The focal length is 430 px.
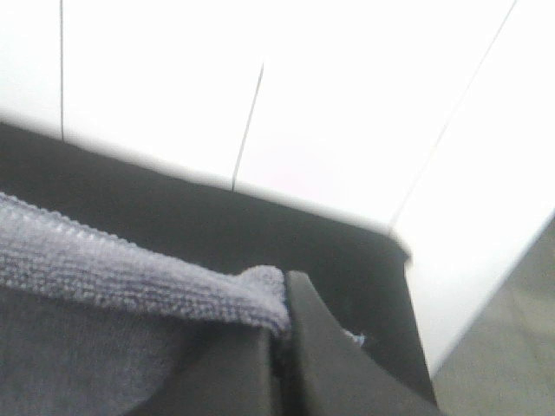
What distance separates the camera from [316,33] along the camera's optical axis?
75.4 cm

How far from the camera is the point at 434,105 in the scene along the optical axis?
80.3 centimetres

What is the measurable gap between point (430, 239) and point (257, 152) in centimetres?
44.2

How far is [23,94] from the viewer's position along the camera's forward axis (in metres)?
0.920

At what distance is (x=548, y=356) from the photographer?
175.3 cm

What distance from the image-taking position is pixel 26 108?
94.0cm

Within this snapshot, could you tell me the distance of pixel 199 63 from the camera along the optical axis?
2.689ft

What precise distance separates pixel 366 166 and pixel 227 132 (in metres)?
0.295

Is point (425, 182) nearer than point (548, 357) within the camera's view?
Yes

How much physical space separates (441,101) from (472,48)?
0.102 metres

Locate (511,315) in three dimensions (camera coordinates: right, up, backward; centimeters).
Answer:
(96.2, -50.4, -180.6)

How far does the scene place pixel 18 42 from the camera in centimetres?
85.2

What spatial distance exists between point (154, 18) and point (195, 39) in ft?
0.258

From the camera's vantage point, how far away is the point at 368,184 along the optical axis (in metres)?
0.918

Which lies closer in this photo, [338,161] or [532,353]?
[338,161]

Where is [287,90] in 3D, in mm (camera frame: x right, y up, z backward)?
(18, 194, -823)

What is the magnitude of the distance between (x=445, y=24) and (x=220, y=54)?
1.278 ft

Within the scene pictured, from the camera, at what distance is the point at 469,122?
2.673 ft

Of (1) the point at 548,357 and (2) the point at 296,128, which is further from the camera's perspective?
(1) the point at 548,357

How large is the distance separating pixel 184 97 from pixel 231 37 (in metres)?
0.160

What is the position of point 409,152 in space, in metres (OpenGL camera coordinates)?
(0.262, 0.079, -0.864)
